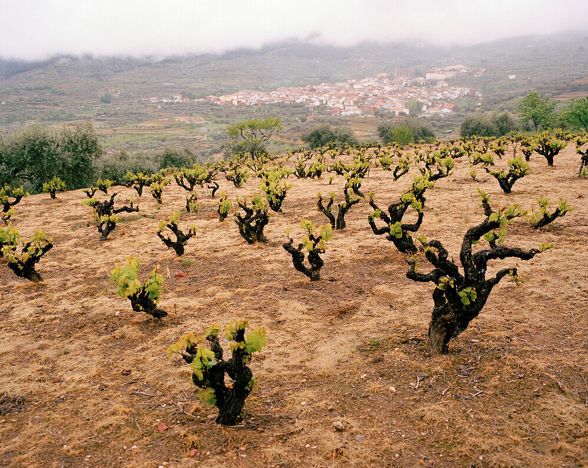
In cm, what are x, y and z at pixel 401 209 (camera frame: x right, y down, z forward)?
(306, -71, 1004)

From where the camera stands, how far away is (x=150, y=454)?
3.76m

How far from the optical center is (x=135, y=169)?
32924 millimetres

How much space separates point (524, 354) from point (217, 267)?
23.5ft

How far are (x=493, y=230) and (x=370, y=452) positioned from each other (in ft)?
12.9

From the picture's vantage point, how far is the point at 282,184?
54.4 ft

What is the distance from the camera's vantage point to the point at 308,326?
6395 millimetres

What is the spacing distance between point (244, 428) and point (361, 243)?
24.0 ft

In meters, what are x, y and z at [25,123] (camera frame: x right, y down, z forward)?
(-54.81, -22.63, 69.99)

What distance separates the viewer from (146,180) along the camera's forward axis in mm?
21984

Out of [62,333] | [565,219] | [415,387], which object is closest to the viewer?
[415,387]

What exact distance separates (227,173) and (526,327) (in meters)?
25.5

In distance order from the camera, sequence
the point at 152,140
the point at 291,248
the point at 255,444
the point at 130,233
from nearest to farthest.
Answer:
the point at 255,444 → the point at 291,248 → the point at 130,233 → the point at 152,140

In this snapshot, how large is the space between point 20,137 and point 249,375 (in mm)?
28957

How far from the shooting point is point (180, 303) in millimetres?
7512

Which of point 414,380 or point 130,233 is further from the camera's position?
point 130,233

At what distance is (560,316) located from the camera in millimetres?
5802

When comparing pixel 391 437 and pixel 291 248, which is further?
pixel 291 248

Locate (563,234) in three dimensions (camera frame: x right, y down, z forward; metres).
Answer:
(7.18, 0.01, 9.50)

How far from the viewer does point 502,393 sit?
4.34 metres

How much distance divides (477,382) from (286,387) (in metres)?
2.52

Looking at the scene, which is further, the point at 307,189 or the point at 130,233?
the point at 307,189

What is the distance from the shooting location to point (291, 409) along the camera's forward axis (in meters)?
4.43
